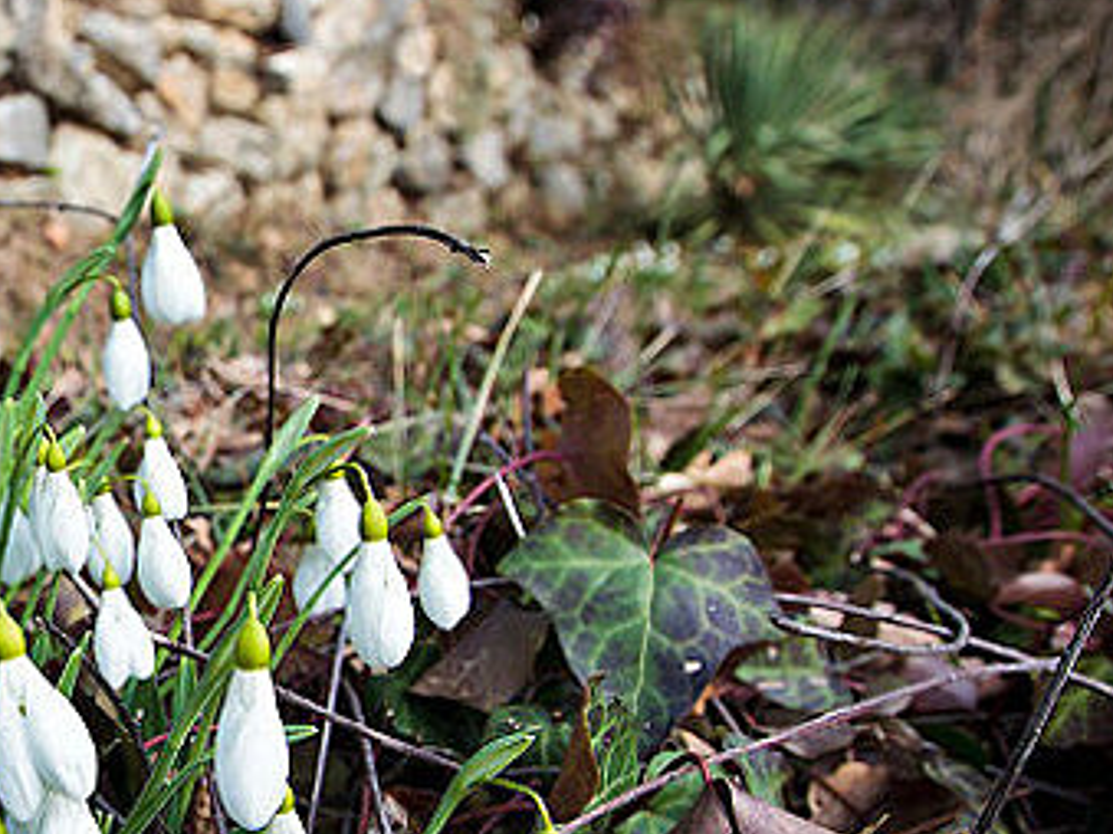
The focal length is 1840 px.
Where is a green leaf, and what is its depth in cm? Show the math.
Location: (645, 612)
Endpoints: (517, 546), (730, 655)
Apparent span = sqrt((730 - 517)**2 + (655 - 546)**2) = 239 px
Actual span ~ 4.9 cm
Depth = focal length * actual span / apparent span = 1840 * 4.9 / 239 = 37.7 cm
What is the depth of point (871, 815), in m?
0.388
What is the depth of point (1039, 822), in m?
0.420
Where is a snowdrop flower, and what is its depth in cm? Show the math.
Location: (251, 733)
Endpoints: (251, 609), (251, 829)
Apparent span = 829 - 609 = 220 px
Actual span ~ 3.2 cm
Depth = focal length * actual span / apparent span = 1840 * 3.2 / 220 = 26.8 cm
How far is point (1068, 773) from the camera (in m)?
0.429
